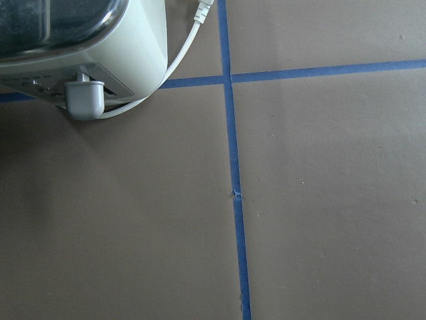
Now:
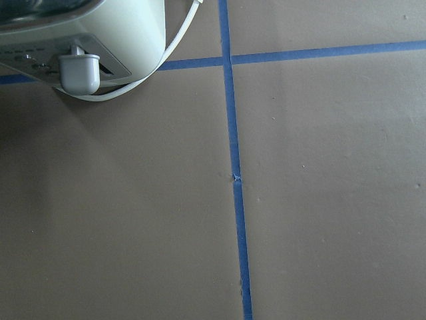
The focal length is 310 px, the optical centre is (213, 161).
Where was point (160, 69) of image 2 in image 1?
[162, 87]
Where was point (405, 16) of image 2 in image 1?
[401, 36]
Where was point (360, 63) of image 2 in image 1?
[357, 82]
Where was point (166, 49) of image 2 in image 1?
[167, 69]
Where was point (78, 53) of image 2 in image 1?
[84, 80]
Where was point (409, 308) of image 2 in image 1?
out of view
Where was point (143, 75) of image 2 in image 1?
[145, 94]
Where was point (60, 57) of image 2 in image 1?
[66, 84]
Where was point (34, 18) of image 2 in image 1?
[42, 50]
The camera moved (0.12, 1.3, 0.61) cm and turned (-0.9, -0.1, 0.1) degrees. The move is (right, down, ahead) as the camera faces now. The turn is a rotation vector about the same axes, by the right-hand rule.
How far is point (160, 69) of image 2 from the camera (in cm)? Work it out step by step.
In image 1: (162, 87)
Lens distortion: small
With the camera's turn undone = (162, 87) rotated by (0.9, 0.1, -0.1) degrees = (162, 82)
Parallax in y = 82 - 69 = 13 px
Pixels from centre = 82 - 161 = -79 px
Depth = (focal length · move down - pixels from centre · move ahead) / parallax = (310 · 1.3 - (-79) · 0.61) / 13 = (403 - (-48.19)) / 13 = 451.19 / 13 = 34.7 cm
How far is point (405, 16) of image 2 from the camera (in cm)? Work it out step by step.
In image 1: (401, 36)
Lens distortion: small
With the camera's turn undone = (401, 36) rotated by (0.9, 0.1, -0.1) degrees = (403, 30)
Parallax in y = 30 - 16 = 14 px
Pixels from centre = 30 - 161 = -131 px
Depth = (focal length · move down - pixels from centre · move ahead) / parallax = (310 · 1.3 - (-131) · 0.61) / 14 = (403 - (-79.91)) / 14 = 482.91 / 14 = 34.5 cm
